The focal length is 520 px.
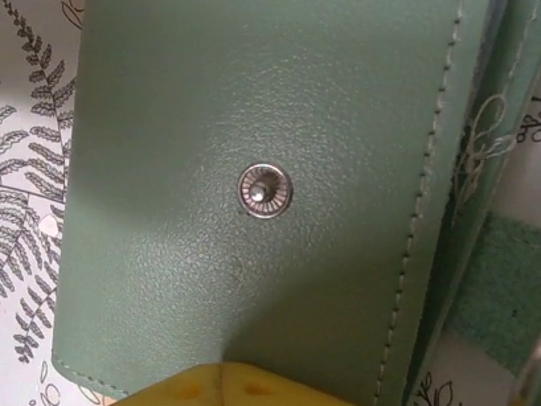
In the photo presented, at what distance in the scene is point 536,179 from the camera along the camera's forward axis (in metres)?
0.082

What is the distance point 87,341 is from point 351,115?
0.073m

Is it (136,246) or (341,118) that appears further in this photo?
(136,246)

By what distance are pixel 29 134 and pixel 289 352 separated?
9.0 centimetres

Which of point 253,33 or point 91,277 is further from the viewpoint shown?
point 91,277

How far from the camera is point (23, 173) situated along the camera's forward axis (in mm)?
132

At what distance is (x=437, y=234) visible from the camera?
7.4 centimetres

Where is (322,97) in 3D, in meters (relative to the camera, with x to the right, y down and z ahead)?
(0.007, -0.015, 0.076)

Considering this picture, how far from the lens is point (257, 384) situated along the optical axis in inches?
3.24

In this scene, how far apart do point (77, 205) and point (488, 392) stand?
0.081 m

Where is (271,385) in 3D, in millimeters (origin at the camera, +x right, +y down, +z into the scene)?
(0, 28, 81)

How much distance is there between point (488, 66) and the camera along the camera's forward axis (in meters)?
0.078

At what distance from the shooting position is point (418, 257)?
7.5 centimetres

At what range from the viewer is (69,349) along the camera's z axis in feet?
0.364

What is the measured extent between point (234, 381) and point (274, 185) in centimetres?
3.2

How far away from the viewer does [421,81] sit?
7.1cm

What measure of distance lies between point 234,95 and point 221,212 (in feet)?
0.063

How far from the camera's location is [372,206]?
0.076 metres

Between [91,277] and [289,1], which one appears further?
[91,277]

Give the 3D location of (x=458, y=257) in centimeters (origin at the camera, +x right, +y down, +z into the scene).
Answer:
(2.8, 0.8, 8.0)

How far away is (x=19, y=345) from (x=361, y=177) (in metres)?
0.116
